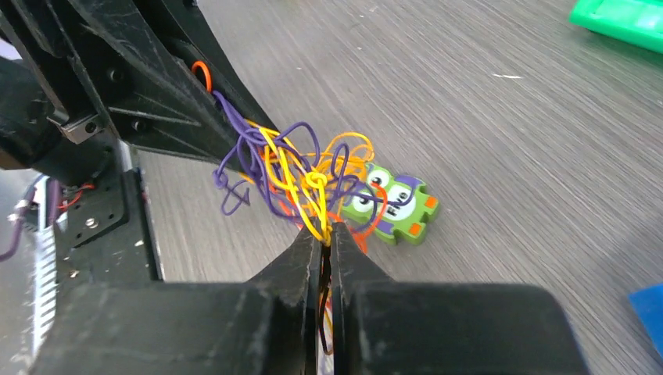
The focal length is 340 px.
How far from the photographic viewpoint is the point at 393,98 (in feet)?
1.10

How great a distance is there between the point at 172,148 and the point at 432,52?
282 mm

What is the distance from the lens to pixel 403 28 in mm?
379

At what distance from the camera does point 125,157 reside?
1.334 feet

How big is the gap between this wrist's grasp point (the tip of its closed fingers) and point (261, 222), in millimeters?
176

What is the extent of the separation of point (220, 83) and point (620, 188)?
279 mm

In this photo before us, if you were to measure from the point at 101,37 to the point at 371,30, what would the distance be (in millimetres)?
319

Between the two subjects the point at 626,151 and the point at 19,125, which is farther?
the point at 19,125

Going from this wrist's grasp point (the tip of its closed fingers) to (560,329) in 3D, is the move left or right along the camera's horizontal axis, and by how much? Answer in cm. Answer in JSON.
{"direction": "right", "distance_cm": 2.5}

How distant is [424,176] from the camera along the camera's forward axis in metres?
0.29

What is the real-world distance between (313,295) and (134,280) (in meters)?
0.32

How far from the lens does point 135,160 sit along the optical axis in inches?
15.81

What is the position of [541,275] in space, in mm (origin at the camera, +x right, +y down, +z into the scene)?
(144, 60, 232)

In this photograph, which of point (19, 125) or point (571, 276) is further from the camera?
point (19, 125)

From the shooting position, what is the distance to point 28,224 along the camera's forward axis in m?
0.39

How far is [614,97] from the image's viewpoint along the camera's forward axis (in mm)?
276

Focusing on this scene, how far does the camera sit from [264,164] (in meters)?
0.16

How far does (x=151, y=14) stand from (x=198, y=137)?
57 mm

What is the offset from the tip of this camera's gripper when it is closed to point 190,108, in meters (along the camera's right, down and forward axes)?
(-0.061, -0.053, 0.002)

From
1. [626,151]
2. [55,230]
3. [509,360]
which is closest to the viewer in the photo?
[509,360]

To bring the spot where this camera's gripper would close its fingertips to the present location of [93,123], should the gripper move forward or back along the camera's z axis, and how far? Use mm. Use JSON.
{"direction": "forward", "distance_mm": 23}

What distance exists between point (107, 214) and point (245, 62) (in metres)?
0.24

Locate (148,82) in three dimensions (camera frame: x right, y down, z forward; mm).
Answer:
(-88, -51, 160)

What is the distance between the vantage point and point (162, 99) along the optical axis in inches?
6.42

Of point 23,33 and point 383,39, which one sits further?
point 383,39

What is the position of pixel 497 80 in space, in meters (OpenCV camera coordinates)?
(0.154, -0.102, 0.314)

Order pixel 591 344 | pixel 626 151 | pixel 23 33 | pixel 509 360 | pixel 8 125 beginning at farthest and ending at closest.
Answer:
pixel 8 125 > pixel 626 151 > pixel 591 344 > pixel 23 33 > pixel 509 360
